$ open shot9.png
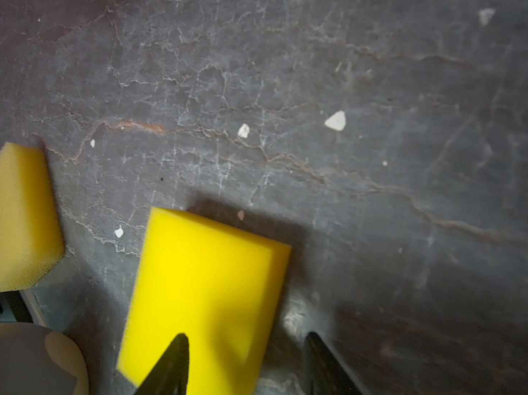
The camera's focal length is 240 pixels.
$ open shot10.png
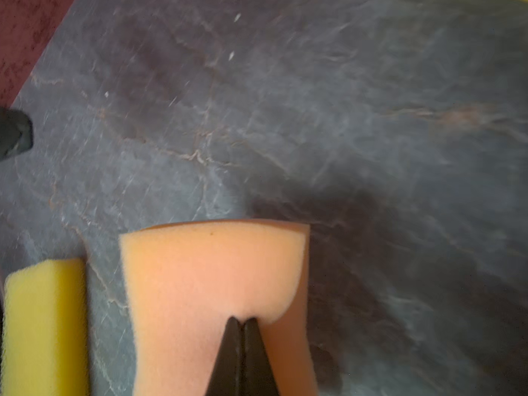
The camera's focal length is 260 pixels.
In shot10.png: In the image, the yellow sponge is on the left.
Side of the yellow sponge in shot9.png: left.
